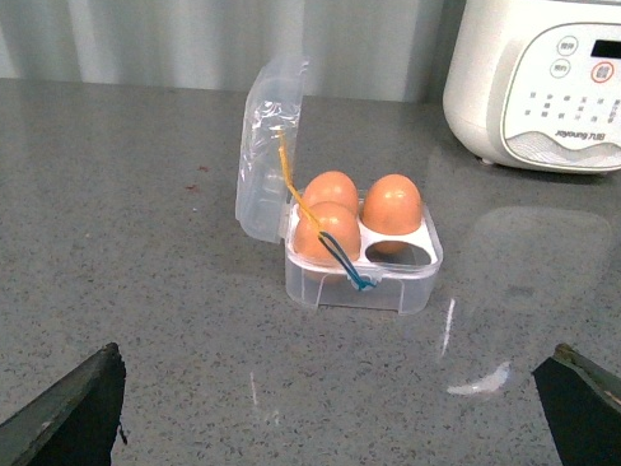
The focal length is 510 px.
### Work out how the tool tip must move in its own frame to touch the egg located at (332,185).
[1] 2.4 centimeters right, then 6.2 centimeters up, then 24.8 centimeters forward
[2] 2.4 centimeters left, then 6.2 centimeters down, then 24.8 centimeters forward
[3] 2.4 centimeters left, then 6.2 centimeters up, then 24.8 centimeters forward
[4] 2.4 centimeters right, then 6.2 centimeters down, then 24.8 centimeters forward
4

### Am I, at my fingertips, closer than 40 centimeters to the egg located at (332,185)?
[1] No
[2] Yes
2

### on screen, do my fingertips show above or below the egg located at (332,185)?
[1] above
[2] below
2

